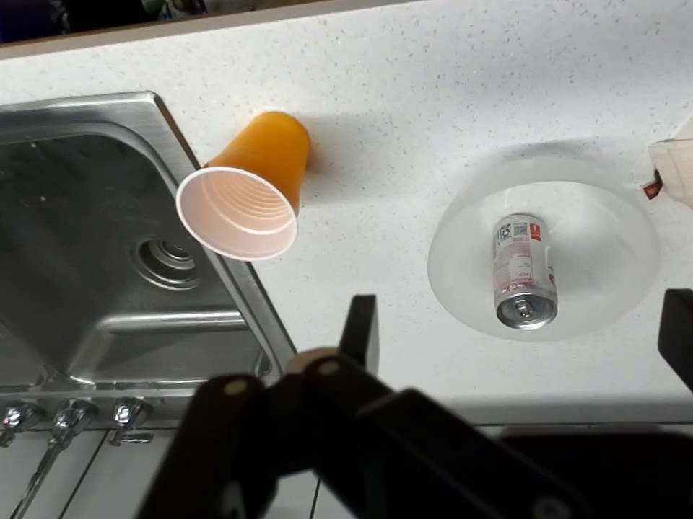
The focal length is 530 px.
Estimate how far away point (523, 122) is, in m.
0.463
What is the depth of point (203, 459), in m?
0.089
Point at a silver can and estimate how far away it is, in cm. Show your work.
Location: (522, 272)
Opposite edges: (494, 272), (552, 270)
Size in the image = sqrt((552 - 494)**2 + (272 - 270)**2) = 58 px
Physical size ~ 5.2 cm
Depth = focal length * physical size / size in the image = 530 * 5.2 / 58 = 47.5 cm
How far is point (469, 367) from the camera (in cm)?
71.9
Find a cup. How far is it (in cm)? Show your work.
Location: (237, 197)
Opposite edges: (202, 243), (307, 151)
Size in the image = sqrt((307 - 202)**2 + (243 - 151)**2) = 140 px
Physical size ~ 11.9 cm
Depth = focal length * physical size / size in the image = 530 * 11.9 / 140 = 45.0 cm
